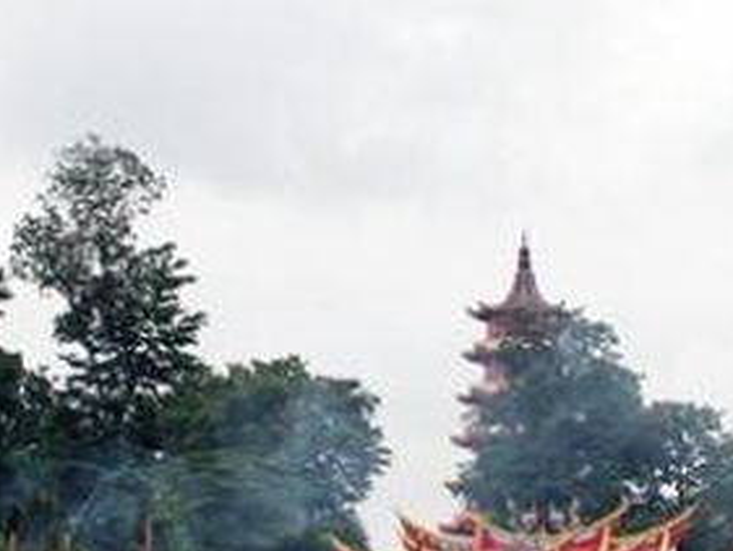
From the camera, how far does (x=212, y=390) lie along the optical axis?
79274 mm

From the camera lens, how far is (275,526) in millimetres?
76045

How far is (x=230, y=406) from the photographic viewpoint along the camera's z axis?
79.2m

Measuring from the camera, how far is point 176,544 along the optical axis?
231ft

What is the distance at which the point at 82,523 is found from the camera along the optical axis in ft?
226

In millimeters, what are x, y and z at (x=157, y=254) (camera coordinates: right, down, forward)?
(-6443, -647, 75351)

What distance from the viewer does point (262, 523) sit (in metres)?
75.6

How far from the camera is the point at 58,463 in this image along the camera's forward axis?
7004 centimetres

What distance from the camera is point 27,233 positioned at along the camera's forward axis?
76.0m

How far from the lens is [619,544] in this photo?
61405 millimetres
